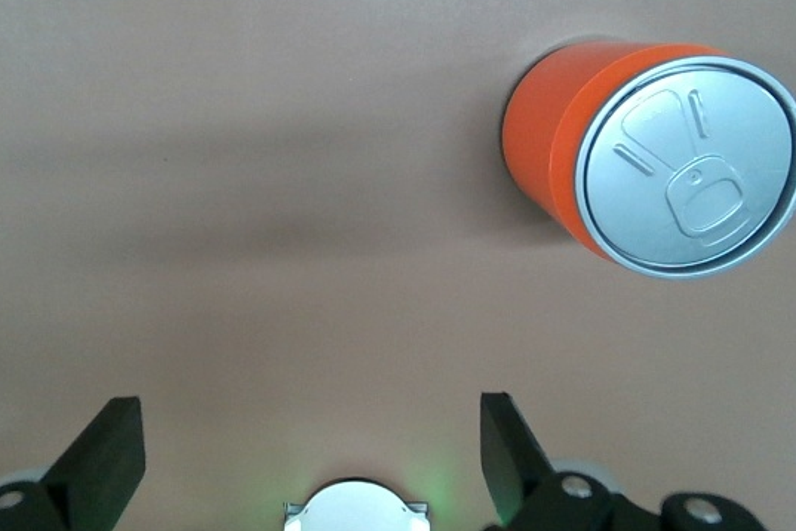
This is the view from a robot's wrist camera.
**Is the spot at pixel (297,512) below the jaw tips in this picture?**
yes

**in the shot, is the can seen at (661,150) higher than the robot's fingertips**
yes

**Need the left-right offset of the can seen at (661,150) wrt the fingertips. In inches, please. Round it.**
9 in to the right

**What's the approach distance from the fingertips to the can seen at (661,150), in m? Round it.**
0.24 m

